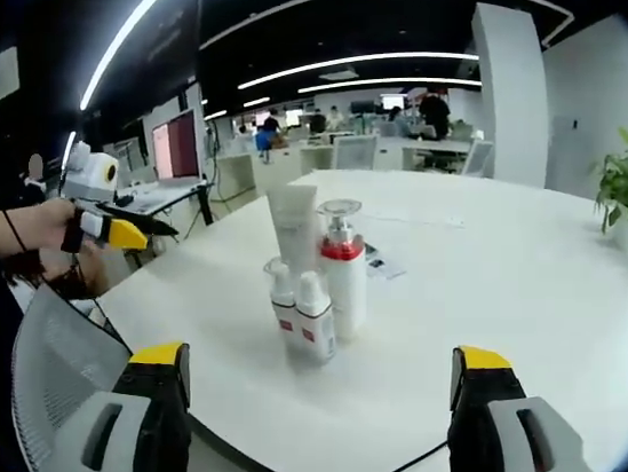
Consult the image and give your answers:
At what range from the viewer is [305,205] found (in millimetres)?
229

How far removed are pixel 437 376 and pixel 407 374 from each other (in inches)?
1.37

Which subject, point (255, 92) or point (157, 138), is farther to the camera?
point (255, 92)

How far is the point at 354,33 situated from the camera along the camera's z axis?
296.7cm

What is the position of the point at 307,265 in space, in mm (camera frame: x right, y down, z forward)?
(-7, 31, 253)

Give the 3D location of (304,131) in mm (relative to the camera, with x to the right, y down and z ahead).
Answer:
(-182, -2099, 4514)

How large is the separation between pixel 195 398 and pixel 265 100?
5.805 m

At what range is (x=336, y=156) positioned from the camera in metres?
1.813

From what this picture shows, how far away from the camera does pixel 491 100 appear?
186.2cm

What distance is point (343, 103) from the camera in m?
4.848

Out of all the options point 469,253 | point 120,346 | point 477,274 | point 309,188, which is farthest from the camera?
point 469,253

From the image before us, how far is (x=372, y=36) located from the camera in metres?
3.012

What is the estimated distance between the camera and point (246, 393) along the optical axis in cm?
21.9

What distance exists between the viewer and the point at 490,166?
218.1cm

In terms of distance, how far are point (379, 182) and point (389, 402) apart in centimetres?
84.5

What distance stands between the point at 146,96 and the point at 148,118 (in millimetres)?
3916

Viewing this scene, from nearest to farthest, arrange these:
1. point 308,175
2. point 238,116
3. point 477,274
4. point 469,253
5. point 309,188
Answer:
point 309,188 < point 477,274 < point 469,253 < point 308,175 < point 238,116

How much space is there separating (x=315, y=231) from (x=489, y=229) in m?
0.490

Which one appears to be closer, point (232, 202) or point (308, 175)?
point (308, 175)

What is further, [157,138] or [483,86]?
[483,86]

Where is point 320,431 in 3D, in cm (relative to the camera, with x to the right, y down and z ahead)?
(0.7, 18.5, 17.4)

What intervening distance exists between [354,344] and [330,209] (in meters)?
0.168

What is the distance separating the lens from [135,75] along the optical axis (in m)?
0.556
